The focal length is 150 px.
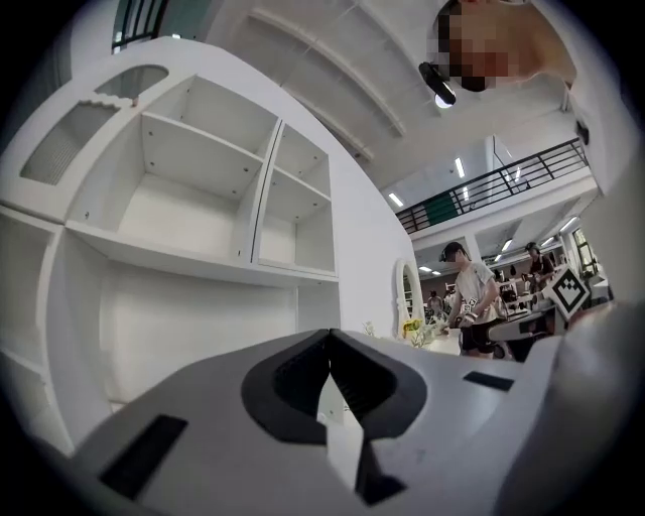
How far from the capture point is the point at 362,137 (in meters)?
3.776

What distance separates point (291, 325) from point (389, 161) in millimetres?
5194

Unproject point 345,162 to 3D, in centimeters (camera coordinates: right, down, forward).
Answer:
(20.6, -95.8, 139.7)

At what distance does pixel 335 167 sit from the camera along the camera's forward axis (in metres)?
1.199

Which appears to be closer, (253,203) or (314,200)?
(253,203)

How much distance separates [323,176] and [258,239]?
0.488 meters

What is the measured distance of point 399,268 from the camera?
4.461 feet

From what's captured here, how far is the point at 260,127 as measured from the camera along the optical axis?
51.0 centimetres

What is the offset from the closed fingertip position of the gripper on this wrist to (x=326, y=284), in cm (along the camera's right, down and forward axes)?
(-0.4, 4.6, 42.2)

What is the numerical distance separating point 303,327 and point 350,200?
1.017 meters

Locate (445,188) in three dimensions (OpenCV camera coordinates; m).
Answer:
(3.174, -1.781, 3.176)

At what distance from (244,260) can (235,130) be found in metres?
0.641

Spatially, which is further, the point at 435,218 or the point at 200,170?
the point at 435,218

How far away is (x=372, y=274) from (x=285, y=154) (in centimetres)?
96.2

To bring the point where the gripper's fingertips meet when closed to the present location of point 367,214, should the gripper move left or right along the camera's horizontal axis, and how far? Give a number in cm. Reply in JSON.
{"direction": "right", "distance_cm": 38.7}

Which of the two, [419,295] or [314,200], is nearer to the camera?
[314,200]

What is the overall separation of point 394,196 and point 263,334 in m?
4.912

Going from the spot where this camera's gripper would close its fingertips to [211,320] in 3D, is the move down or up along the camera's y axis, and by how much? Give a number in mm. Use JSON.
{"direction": "down", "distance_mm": 158}

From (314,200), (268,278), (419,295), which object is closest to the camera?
(268,278)

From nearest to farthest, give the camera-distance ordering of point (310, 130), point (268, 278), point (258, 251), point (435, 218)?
point (258, 251), point (268, 278), point (310, 130), point (435, 218)

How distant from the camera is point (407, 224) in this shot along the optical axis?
3748mm

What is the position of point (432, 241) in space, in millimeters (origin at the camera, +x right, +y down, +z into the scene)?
(2554, -363, 3156)

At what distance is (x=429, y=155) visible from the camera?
3308 millimetres

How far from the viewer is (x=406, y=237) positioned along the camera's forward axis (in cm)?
219.1

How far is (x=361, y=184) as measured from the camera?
149.8 cm

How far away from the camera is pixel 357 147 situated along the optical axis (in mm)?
4037

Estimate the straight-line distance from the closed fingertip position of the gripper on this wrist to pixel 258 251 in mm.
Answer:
277
